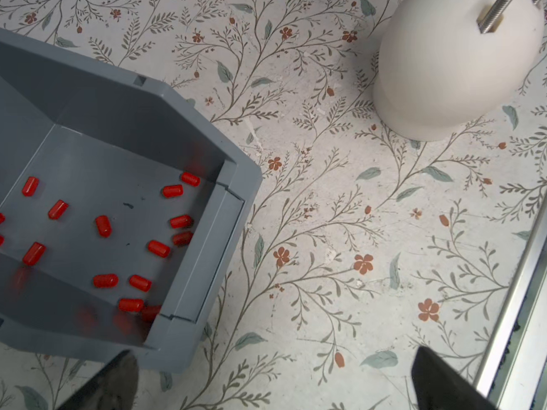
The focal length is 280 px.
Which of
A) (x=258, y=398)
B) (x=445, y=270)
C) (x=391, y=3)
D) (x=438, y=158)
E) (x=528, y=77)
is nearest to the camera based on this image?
(x=258, y=398)

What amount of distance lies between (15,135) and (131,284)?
17.0 centimetres

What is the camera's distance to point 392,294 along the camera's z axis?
24.6 centimetres

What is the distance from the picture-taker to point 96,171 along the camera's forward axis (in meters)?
0.280

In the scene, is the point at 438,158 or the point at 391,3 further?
the point at 391,3

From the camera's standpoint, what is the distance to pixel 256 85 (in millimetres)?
314

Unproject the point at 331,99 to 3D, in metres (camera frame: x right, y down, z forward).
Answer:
(0.063, -0.108, 0.308)

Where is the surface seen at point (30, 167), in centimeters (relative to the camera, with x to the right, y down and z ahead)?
(-24.7, -3.6, 28.0)

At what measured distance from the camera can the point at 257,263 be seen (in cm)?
25.5

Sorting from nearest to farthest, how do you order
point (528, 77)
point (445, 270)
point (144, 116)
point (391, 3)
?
point (144, 116)
point (445, 270)
point (528, 77)
point (391, 3)

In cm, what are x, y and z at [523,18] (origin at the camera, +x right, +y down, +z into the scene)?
(17.1, -11.9, 19.4)

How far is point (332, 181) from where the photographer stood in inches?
10.96

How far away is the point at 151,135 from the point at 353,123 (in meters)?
0.200

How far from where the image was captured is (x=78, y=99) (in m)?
0.219

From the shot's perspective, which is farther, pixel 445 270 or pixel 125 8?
pixel 125 8

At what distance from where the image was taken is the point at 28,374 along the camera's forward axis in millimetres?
228

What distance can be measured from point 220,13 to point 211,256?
0.975 ft

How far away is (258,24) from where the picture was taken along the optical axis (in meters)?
0.342

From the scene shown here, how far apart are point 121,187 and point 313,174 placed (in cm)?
19.1

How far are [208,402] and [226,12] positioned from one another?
39.3cm

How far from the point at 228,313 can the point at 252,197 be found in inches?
3.79

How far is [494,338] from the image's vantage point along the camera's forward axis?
235 mm

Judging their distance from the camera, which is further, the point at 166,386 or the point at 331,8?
the point at 331,8
